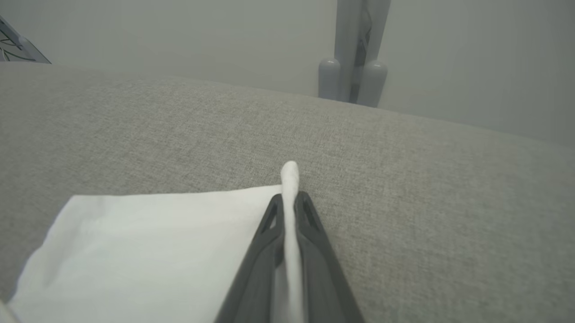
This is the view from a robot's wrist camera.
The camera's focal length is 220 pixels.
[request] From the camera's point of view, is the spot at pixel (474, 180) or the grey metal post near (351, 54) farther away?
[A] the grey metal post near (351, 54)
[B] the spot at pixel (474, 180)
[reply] A
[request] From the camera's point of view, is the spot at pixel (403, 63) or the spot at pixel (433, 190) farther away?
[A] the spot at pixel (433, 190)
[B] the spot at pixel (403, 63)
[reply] B
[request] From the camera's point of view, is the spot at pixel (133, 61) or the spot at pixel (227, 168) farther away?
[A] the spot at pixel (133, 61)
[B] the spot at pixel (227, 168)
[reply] A
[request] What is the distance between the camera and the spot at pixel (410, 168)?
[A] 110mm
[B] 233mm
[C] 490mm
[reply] A
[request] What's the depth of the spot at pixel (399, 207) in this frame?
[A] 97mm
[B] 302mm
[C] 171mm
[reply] A
